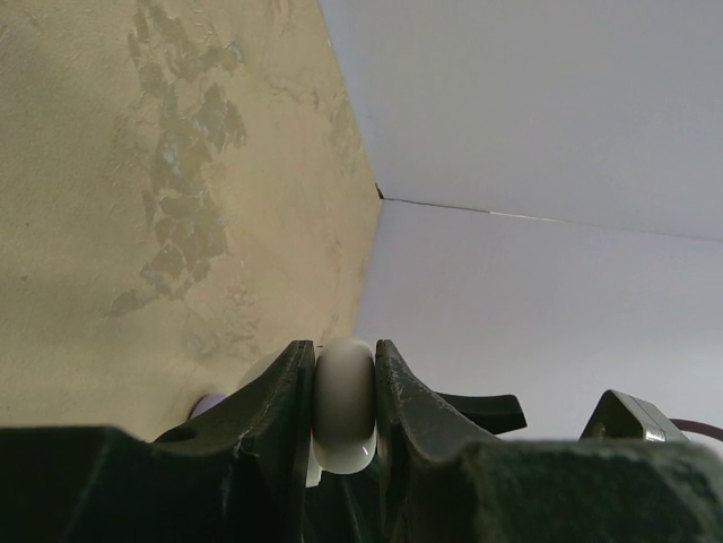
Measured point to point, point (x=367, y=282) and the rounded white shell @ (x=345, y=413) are 73.3 centimetres apart.
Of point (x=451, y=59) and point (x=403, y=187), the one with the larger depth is point (x=403, y=187).
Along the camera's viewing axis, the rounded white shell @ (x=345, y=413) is 12.0 centimetres out.
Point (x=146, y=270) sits 25.8 centimetres from the camera.
